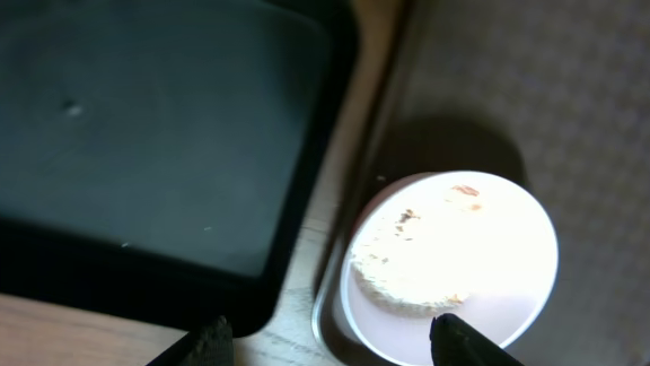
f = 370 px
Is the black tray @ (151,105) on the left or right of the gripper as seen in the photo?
left
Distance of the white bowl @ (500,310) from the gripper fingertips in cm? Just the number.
17.3
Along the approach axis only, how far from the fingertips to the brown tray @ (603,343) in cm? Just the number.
14.1
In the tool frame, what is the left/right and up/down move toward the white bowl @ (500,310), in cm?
right: 10.7, down: 8.7
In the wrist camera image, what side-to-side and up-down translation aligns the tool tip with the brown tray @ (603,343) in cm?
right: 21.9, down: 15.5
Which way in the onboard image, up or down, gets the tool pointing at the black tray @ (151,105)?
up
